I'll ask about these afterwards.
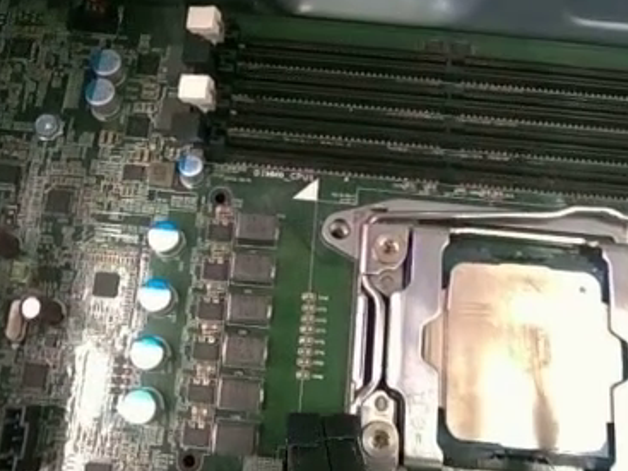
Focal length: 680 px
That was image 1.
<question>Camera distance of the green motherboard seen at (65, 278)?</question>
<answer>roughly 173 millimeters</answer>
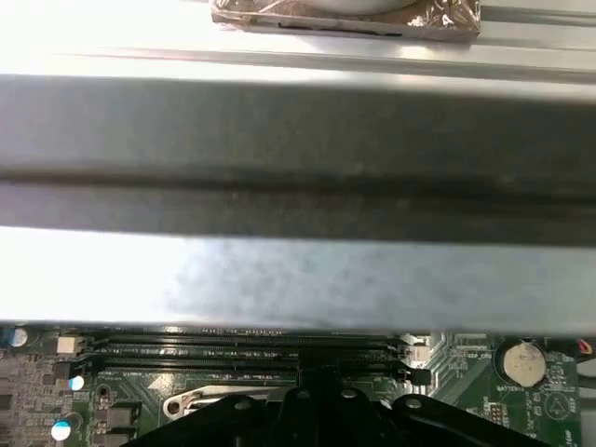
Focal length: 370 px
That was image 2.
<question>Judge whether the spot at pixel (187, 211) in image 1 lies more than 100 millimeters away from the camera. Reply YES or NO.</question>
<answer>YES</answer>
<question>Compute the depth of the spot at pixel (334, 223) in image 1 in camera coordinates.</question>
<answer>roughly 180 millimeters</answer>
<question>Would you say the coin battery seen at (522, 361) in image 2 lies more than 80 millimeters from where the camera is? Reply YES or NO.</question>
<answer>YES</answer>
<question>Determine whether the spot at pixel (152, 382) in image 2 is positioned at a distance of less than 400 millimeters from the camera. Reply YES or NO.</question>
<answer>YES</answer>
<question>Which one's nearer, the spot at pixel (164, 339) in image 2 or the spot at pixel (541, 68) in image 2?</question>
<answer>the spot at pixel (164, 339) in image 2</answer>
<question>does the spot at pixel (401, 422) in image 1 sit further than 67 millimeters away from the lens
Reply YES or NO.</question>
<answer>YES</answer>
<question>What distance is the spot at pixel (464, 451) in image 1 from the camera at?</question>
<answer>roughly 168 millimeters</answer>
